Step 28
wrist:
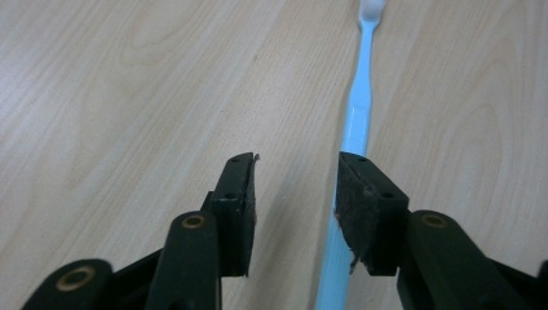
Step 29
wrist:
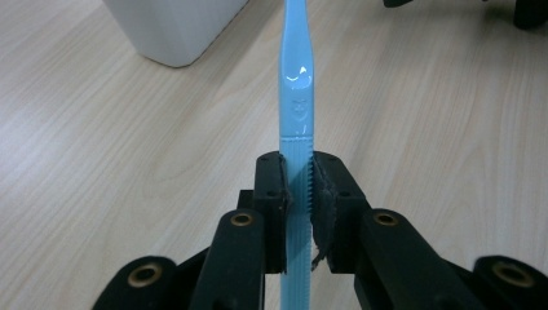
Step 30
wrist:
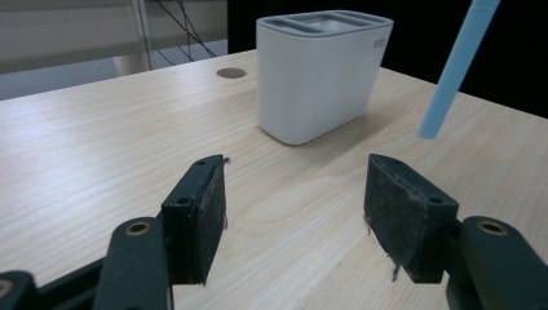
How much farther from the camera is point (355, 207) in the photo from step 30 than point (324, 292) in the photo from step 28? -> 0.106 meters
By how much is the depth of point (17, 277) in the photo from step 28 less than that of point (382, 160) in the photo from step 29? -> 0.063 meters
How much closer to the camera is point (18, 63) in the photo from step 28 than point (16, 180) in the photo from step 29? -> 0.043 meters
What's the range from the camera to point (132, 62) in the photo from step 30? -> Approx. 1.642 meters
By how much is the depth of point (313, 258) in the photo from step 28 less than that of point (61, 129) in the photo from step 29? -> 0.097 meters
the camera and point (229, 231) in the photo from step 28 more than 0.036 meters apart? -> Yes
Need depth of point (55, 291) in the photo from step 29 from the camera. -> Approx. 0.173 meters
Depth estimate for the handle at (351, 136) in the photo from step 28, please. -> Approx. 0.144 meters
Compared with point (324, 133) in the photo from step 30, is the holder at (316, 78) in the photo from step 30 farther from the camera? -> No
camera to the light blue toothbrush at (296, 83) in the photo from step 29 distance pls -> Approx. 0.082 meters
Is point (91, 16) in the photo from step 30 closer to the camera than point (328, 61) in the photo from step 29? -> No
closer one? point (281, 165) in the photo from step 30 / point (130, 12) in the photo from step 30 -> Point (281, 165) in the photo from step 30
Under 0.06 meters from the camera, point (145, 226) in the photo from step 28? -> No
